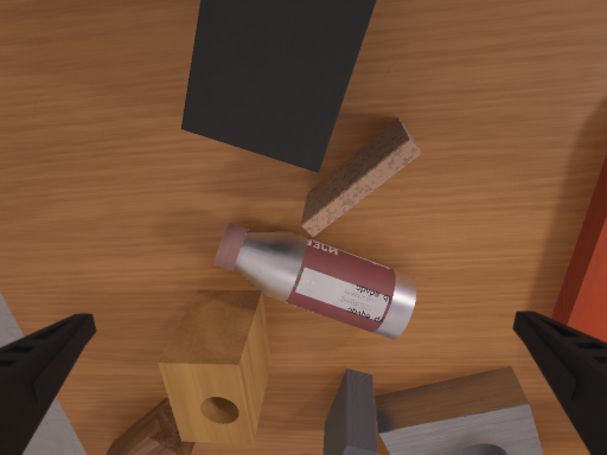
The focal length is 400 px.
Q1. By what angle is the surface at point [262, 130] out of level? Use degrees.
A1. 0 degrees.

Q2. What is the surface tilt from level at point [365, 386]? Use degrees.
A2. 90 degrees.

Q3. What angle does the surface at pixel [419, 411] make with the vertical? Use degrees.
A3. 0 degrees.

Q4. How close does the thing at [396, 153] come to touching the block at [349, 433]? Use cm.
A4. 15 centimeters.

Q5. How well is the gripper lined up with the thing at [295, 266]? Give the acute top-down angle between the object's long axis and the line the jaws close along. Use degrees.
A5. 20 degrees.

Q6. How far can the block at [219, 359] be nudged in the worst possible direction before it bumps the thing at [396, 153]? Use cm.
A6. 9 centimeters.

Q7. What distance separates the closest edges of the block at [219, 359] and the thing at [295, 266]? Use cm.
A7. 2 centimeters.

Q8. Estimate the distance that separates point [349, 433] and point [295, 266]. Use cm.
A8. 13 centimeters.

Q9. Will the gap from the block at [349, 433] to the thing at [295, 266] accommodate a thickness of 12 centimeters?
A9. No.

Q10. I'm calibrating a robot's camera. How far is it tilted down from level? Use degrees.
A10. 62 degrees.

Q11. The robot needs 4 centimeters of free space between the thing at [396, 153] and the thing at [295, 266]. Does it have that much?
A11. No.

